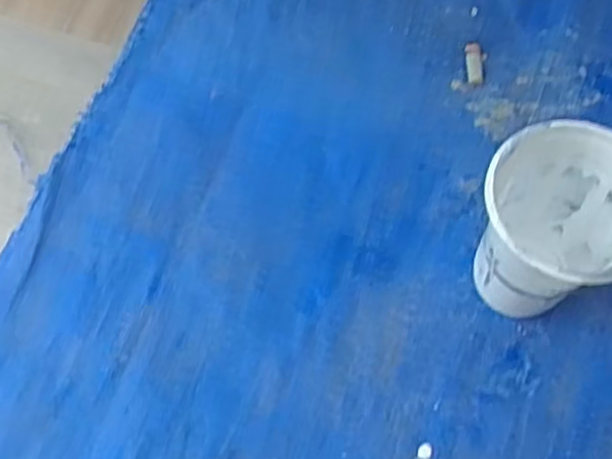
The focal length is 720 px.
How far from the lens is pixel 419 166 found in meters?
0.501

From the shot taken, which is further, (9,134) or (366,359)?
(9,134)

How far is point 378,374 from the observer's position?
1.482 feet

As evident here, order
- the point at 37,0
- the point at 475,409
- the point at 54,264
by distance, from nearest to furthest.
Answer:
the point at 475,409, the point at 54,264, the point at 37,0

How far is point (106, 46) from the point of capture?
1.855 feet

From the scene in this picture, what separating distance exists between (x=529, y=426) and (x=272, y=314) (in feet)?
0.571

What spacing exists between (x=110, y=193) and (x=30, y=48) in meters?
0.151

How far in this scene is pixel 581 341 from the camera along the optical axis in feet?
1.475

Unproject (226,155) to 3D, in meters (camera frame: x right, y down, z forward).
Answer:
(-0.057, -0.053, 0.512)

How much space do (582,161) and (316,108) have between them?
20.0 centimetres

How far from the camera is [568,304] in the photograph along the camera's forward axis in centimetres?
45.9

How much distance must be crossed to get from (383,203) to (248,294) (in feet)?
0.365

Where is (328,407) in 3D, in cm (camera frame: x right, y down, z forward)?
(1.4, 11.0, 44.6)

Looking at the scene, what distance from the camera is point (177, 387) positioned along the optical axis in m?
0.456

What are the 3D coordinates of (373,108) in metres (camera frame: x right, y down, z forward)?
(0.049, -0.088, 0.520)

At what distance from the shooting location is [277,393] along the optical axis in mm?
452

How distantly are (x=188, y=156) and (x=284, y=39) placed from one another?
4.58 inches

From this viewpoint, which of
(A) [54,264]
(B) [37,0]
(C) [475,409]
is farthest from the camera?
(B) [37,0]

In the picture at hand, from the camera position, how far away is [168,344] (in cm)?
46.6

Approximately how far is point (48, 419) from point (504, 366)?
287 mm

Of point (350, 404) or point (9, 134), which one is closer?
point (350, 404)

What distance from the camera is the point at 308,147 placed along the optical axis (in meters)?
0.512
